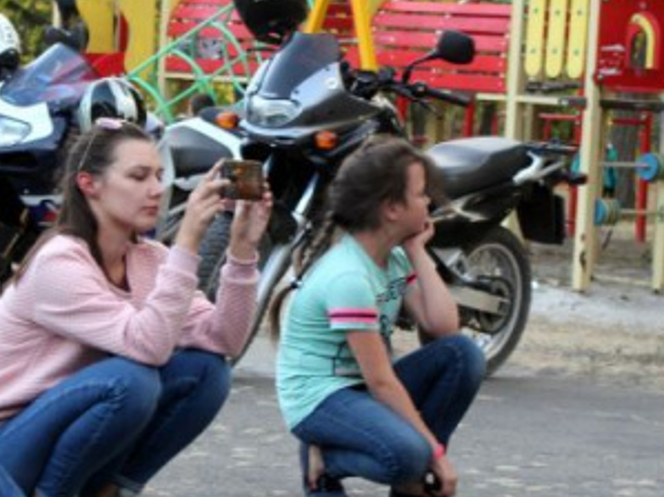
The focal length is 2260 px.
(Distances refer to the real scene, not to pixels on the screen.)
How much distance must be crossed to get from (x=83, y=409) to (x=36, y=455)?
181 mm

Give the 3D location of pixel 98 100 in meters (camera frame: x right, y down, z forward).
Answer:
(-1.02, -0.64, 9.88)

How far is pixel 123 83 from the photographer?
10129 mm

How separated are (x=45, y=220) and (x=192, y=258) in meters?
4.82

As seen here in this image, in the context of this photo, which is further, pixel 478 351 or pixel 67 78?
pixel 67 78

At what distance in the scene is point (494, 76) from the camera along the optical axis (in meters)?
17.1

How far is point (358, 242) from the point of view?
6.89 m

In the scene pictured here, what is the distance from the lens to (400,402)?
6.78 meters

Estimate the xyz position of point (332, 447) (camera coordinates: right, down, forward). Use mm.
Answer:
(0, 601, 6833)

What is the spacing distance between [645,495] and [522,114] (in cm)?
981

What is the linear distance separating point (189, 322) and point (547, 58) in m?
10.7

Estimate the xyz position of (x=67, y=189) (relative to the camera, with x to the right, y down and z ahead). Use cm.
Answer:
(-69, -15, 592)

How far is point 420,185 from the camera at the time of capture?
22.4 feet

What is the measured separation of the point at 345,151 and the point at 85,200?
3971 millimetres

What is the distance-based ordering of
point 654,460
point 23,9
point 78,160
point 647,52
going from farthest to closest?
1. point 23,9
2. point 647,52
3. point 654,460
4. point 78,160

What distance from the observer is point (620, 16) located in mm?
16254

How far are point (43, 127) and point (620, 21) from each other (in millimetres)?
7125

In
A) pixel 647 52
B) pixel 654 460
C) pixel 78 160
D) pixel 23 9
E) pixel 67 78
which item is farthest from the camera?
pixel 23 9

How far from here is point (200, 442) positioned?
8.30 metres

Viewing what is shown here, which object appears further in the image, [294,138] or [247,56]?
[247,56]

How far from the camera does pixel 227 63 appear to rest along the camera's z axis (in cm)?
1751

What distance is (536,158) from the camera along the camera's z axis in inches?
427

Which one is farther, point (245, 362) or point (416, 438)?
point (245, 362)
